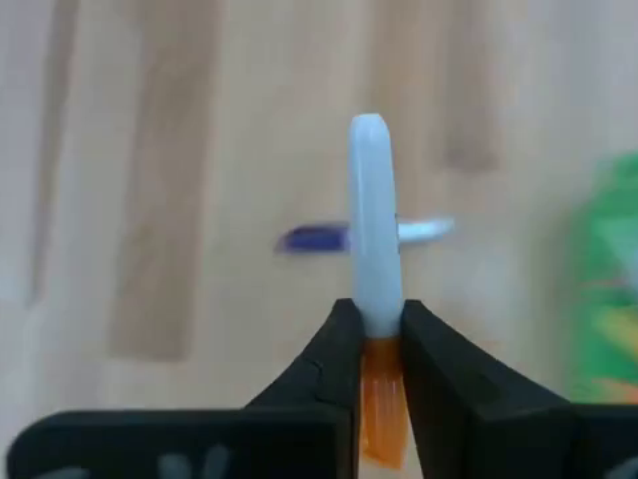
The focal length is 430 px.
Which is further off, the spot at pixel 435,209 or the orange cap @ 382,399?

The spot at pixel 435,209.

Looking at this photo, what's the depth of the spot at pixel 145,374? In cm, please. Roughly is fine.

24cm.

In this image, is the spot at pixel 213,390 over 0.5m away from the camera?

No.

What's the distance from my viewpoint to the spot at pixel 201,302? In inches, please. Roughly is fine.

10in.

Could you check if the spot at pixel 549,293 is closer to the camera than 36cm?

Yes.

